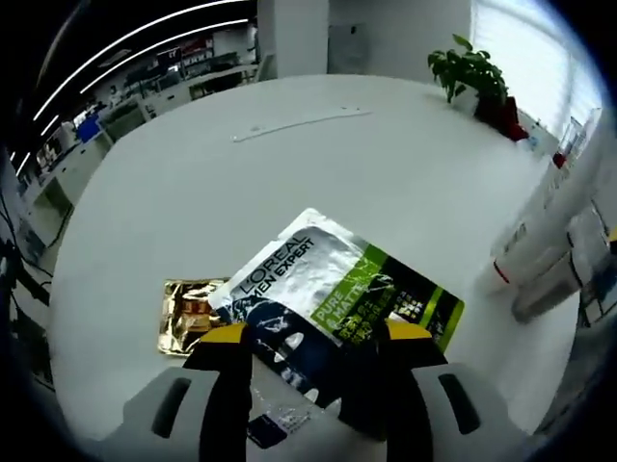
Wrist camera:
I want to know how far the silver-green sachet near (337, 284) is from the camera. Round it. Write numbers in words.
Fourteen centimetres
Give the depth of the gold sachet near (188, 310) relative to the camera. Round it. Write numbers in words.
Thirteen centimetres
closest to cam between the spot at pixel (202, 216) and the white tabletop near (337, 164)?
The spot at pixel (202, 216)
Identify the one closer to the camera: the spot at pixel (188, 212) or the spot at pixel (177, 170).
The spot at pixel (188, 212)
